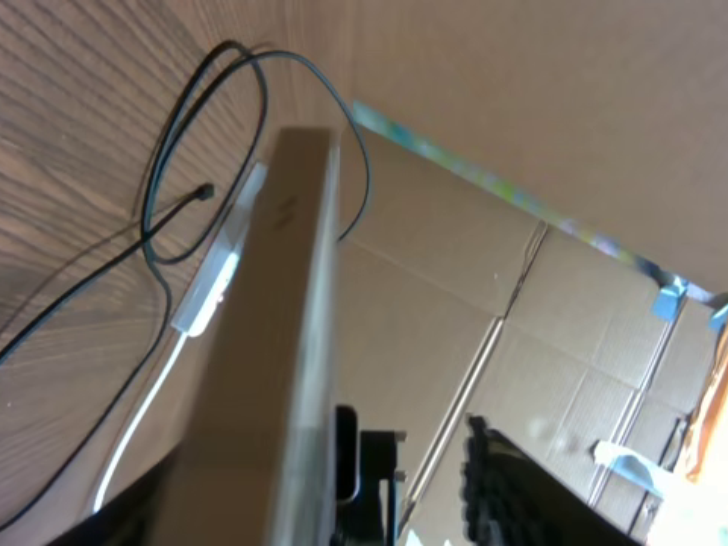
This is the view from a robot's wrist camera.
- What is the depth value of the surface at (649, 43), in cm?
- 49.2 cm
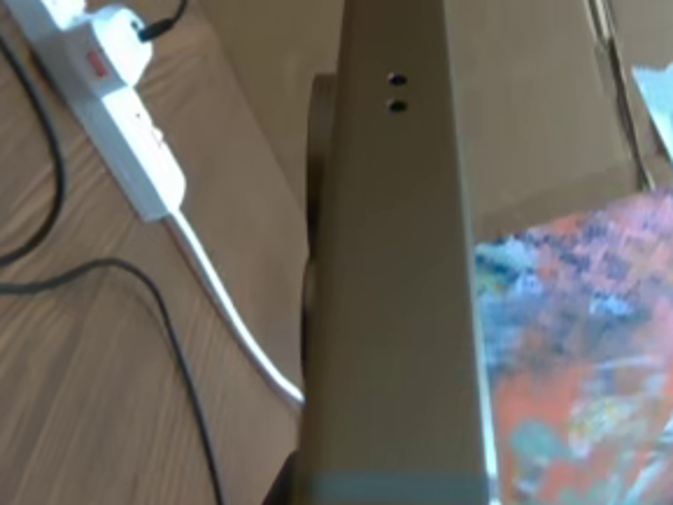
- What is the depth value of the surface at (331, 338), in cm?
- 8.0 cm
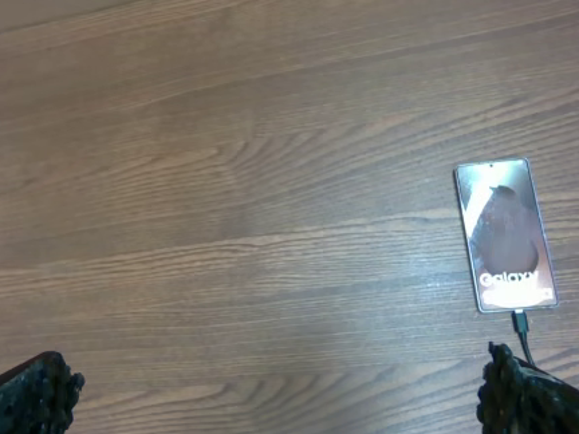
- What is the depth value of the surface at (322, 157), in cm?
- 53.4 cm
